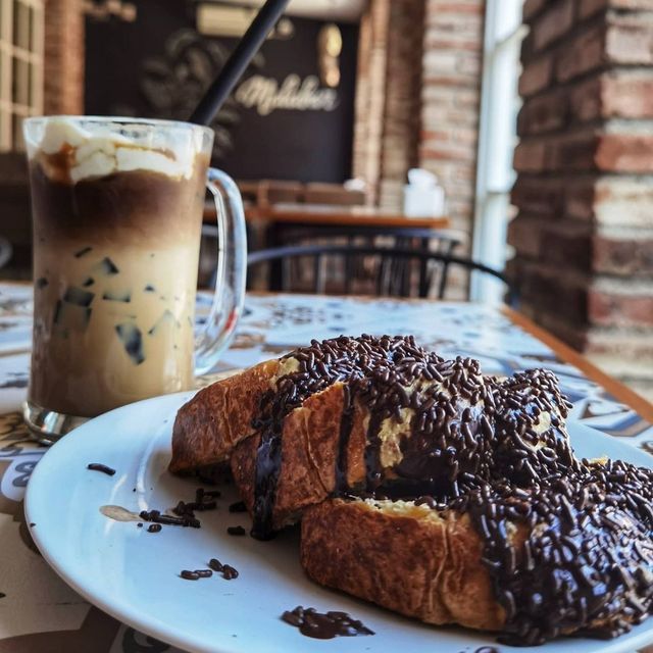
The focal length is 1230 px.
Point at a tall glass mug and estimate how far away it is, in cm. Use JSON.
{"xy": [122, 263], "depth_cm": 50.4}
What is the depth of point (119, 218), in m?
0.50
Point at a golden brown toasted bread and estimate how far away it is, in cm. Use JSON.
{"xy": [378, 450], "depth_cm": 38.6}
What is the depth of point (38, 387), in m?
0.51
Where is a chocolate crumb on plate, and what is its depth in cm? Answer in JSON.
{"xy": [324, 623], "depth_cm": 35.2}
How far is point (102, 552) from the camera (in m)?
0.38
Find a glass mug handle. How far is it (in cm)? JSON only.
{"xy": [225, 273], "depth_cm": 57.8}
